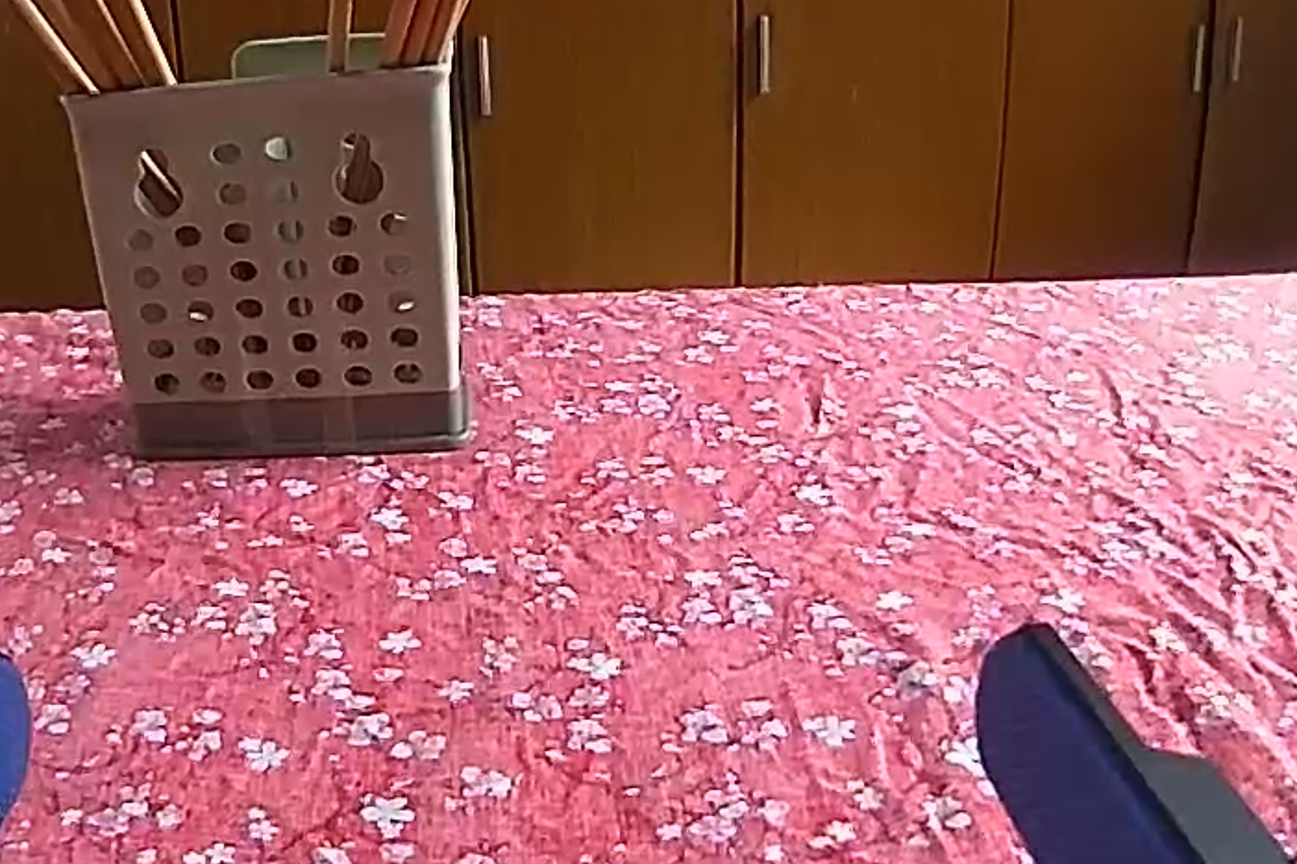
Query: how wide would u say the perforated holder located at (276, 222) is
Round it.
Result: 13 centimetres
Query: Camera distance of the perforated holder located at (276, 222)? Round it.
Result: 38 centimetres
